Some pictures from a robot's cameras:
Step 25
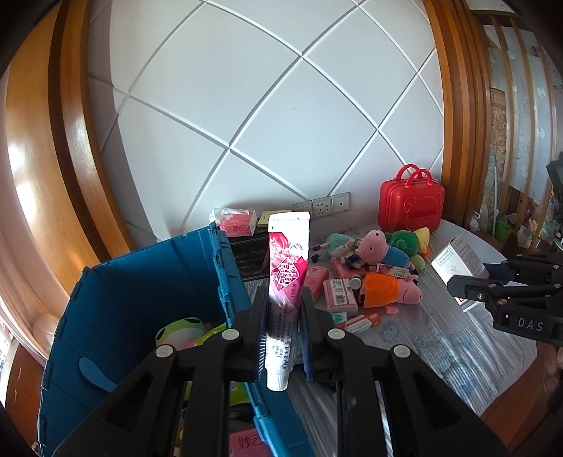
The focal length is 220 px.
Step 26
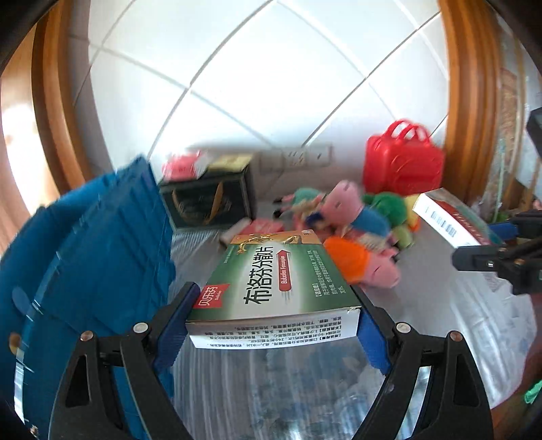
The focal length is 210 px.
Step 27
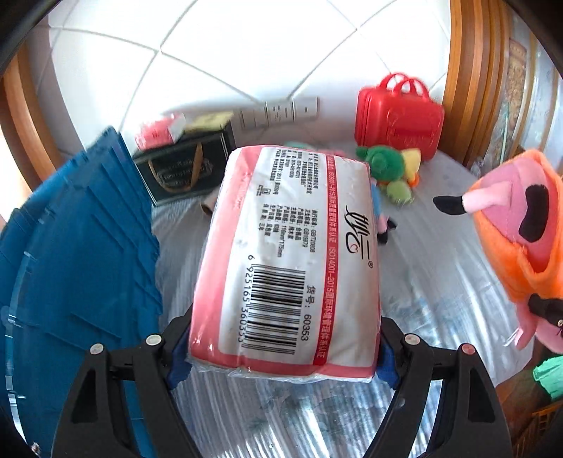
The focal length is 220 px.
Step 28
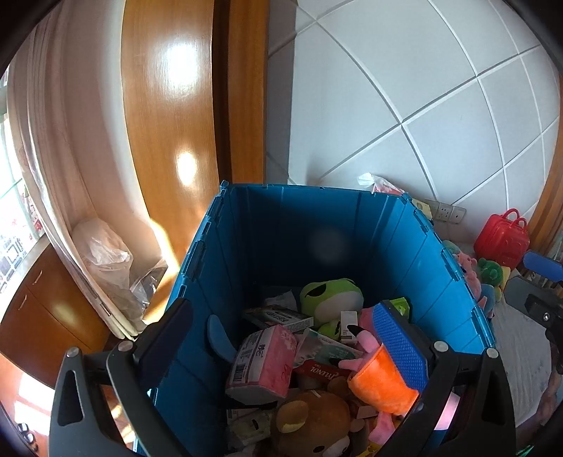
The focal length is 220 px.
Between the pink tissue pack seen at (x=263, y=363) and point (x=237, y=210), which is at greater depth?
point (x=237, y=210)
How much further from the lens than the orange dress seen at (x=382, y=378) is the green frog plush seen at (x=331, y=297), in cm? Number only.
19.7
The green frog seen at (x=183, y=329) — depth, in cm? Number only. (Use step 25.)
40.7
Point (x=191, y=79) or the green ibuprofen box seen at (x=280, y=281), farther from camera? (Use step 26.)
point (x=191, y=79)
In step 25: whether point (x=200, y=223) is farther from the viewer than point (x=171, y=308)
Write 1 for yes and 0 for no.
1
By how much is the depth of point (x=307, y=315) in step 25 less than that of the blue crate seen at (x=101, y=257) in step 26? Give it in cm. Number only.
8.9
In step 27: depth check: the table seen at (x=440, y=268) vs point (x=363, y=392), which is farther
table seen at (x=440, y=268)
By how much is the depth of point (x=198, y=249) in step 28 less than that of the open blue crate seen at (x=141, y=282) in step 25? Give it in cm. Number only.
20.6
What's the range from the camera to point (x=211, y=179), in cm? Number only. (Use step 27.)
54.5
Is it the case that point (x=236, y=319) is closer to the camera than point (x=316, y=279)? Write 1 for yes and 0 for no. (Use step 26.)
1
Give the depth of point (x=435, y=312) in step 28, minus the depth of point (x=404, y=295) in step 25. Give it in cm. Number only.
-24.3
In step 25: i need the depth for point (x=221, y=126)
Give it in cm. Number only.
62.1
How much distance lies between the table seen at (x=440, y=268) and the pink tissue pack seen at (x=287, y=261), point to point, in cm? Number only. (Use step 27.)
46.1
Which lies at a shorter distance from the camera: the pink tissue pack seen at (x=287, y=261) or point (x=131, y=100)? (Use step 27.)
pink tissue pack seen at (x=287, y=261)
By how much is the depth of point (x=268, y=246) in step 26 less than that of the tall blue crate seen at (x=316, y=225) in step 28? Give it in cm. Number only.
30.4
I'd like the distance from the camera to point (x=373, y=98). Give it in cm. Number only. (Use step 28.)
51.7
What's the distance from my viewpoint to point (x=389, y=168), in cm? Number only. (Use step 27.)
47.7
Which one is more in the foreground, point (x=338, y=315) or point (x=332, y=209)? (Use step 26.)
point (x=338, y=315)
